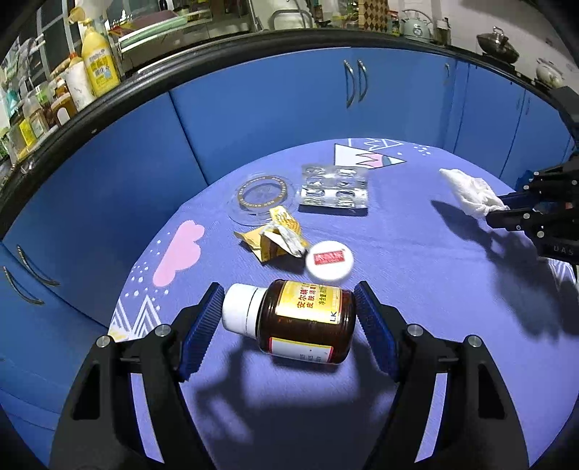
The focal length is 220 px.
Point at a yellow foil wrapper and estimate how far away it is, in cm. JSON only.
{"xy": [266, 242], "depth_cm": 17.5}
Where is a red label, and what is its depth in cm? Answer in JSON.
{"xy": [332, 256], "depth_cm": 17.8}
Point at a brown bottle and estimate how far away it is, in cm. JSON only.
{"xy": [294, 320], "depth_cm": 9.7}
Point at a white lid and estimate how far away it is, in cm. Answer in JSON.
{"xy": [242, 302], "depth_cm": 10.9}
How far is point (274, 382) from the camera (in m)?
0.129
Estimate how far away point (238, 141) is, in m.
0.338
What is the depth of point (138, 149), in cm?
24.0
